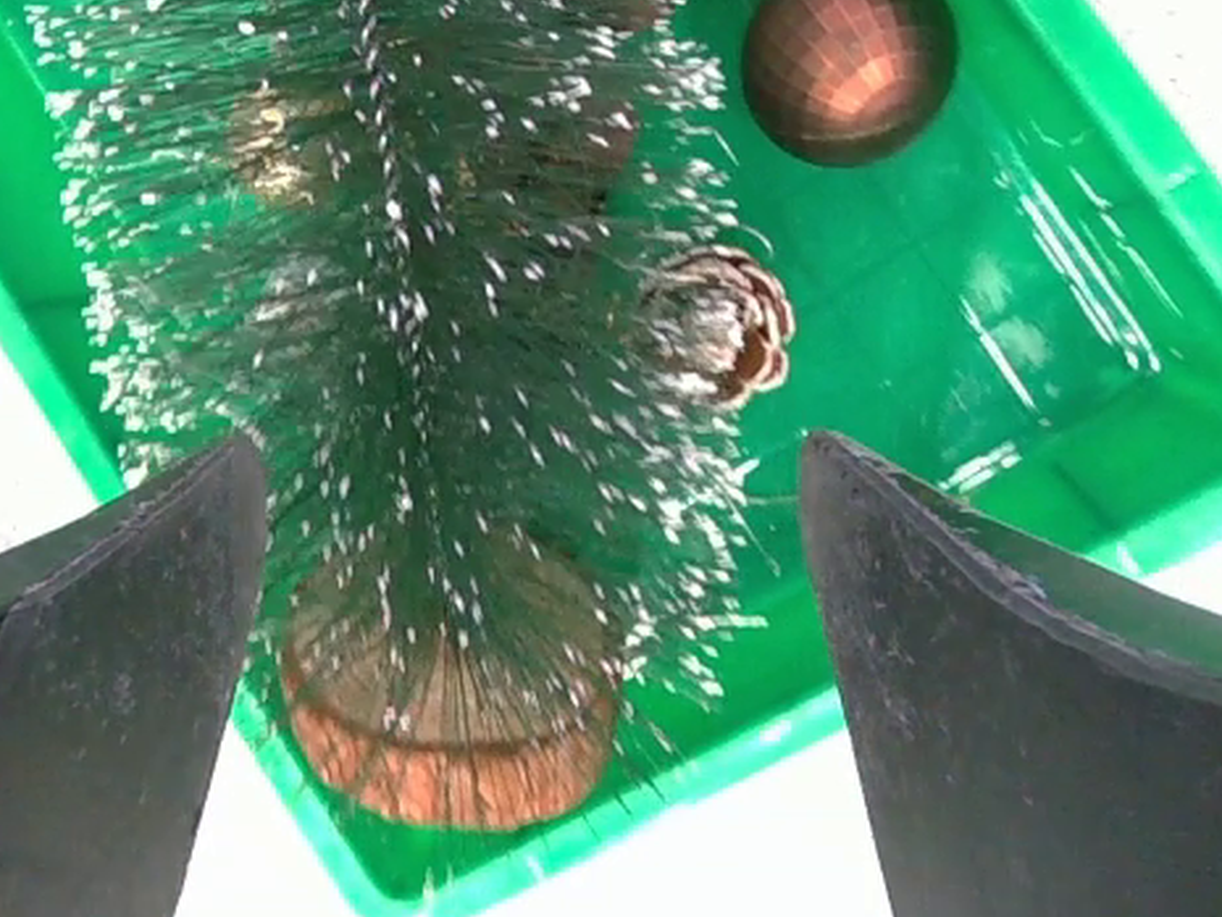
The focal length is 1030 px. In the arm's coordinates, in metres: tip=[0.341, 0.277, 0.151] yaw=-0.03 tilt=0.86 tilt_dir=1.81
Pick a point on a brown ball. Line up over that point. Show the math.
Brown ball: pixel (852, 51)
Where the gripper would land: (574, 439)
Offset right in the image ≈ 0.045 m
Offset up in the image ≈ 0.075 m
Image right, in the arm's axes = (cos(yaw), sin(yaw)) = (cos(-0.03), sin(-0.03)) = (1.000, -0.030)
Image up, in the arm's axes = (-sin(yaw), cos(yaw)) = (0.030, 1.000)
Move = offset right × image right + offset up × image up = 0.045 × (1.000, -0.030) + 0.075 × (0.030, 1.000) = (0.047, 0.074) m
Target = tip + move = (0.341, 0.277) + (0.047, 0.074) = (0.388, 0.351) m
Length of the move = √(0.047² + 0.074²) = 0.088 m
Lined up before moving (within 0.02 m)? 0.088 ≥ 0.02, so no
